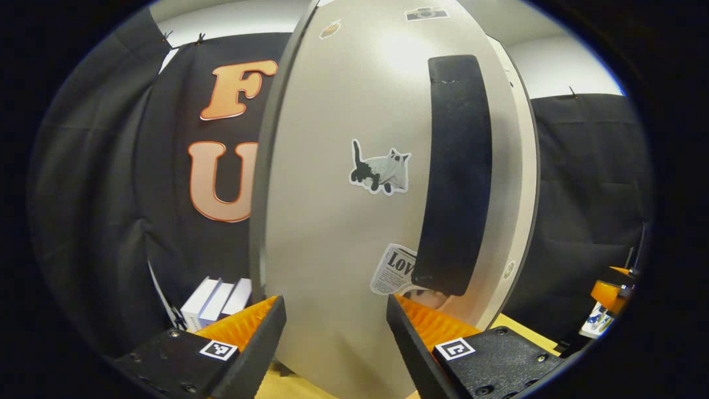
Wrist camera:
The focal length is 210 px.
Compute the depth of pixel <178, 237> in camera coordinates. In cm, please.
58cm, roughly.
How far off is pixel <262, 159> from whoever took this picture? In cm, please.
Pixel <262, 159> sits about 23cm away.
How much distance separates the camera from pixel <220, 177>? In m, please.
Maybe 0.61m.
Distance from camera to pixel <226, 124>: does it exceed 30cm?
Yes.
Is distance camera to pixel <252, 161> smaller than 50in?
Yes.
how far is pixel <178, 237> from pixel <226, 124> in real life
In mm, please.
Around 525mm, point to point.
